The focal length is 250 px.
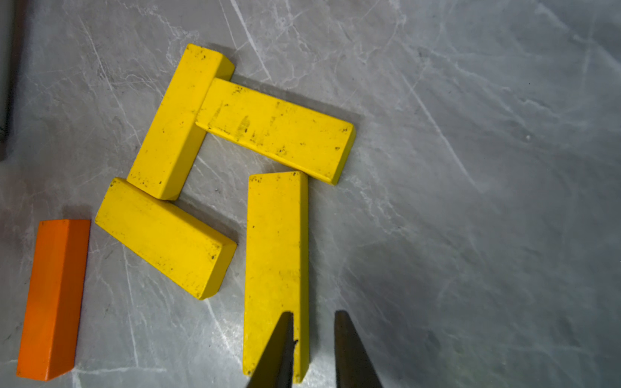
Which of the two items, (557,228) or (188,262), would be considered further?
(188,262)

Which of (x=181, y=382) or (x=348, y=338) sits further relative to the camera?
(x=181, y=382)

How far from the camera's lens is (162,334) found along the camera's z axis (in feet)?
0.506

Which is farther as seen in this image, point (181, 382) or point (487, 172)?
point (181, 382)

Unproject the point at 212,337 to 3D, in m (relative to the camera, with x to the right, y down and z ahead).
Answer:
(-0.055, 0.074, 0.145)

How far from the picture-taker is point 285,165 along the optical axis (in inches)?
5.72

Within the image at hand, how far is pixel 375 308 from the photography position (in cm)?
12.3

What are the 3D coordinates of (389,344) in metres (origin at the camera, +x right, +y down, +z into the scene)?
(0.037, 0.065, 0.120)

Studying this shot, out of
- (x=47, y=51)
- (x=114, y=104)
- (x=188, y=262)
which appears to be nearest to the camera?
(x=188, y=262)

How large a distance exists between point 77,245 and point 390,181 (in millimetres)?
207

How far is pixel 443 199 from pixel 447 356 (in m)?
0.065

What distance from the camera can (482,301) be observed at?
4.39 inches

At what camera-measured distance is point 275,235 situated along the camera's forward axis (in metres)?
0.127

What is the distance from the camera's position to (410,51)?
134 millimetres

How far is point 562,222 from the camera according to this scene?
107mm

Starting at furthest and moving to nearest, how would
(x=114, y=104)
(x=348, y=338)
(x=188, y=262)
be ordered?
1. (x=114, y=104)
2. (x=188, y=262)
3. (x=348, y=338)

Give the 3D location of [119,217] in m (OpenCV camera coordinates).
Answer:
(-0.116, 0.013, 0.156)

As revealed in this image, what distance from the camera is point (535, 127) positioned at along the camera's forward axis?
11.3 centimetres

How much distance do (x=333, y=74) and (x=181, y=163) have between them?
10.5cm

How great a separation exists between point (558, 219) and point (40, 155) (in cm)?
34.5

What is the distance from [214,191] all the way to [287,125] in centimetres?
6.2

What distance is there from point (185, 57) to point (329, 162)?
0.116m

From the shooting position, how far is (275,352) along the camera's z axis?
7.5 cm
